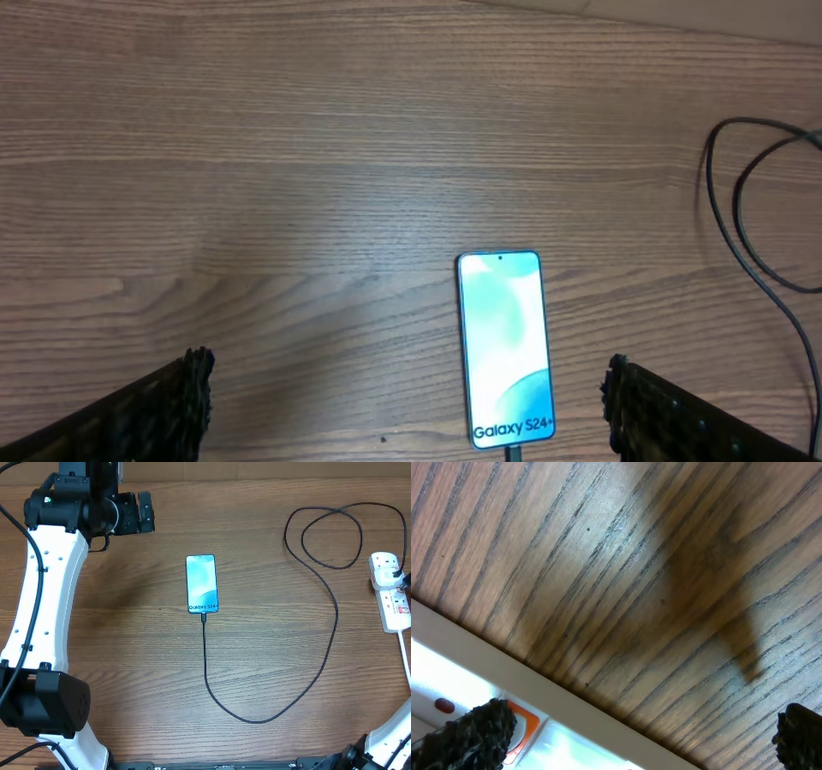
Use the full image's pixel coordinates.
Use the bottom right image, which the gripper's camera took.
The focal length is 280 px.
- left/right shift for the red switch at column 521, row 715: 45 millimeters left.
